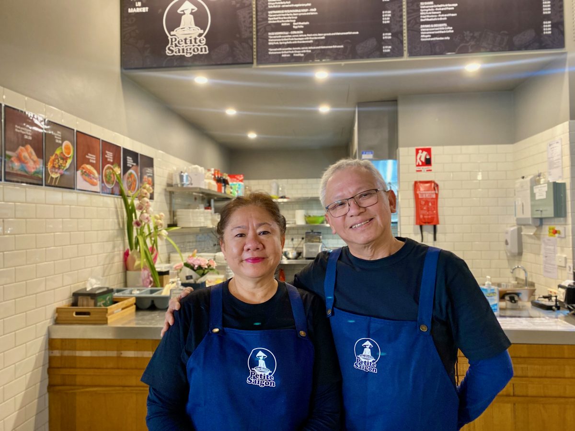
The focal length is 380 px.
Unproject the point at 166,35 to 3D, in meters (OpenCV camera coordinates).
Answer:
(-0.97, -1.44, 3.04)

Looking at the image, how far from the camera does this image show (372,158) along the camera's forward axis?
4.26 m

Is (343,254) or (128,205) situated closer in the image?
(343,254)

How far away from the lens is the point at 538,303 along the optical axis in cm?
277

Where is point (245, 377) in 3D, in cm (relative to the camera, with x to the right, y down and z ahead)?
(-14, 53, 124)

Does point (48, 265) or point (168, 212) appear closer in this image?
point (48, 265)

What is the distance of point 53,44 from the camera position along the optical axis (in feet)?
7.70

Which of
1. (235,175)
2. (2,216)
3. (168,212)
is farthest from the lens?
(235,175)

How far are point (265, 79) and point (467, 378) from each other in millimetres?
2808

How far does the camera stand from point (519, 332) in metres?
2.24

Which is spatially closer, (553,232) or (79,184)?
(79,184)

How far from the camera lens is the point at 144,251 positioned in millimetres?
3066

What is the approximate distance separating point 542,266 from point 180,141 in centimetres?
392

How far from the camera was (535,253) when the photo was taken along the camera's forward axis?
3.45m

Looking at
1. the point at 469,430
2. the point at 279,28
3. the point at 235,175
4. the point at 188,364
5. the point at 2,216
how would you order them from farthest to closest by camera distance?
the point at 235,175 > the point at 279,28 > the point at 469,430 > the point at 2,216 > the point at 188,364

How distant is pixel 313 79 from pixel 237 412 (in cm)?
285

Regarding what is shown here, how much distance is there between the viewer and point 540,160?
3.37 meters

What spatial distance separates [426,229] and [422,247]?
8.98 ft

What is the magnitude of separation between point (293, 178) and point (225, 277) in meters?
3.84

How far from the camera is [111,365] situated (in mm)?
2346

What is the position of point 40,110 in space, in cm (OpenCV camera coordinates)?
(-144, -61, 221)

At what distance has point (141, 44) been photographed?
3.07 metres

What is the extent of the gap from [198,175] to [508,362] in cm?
349
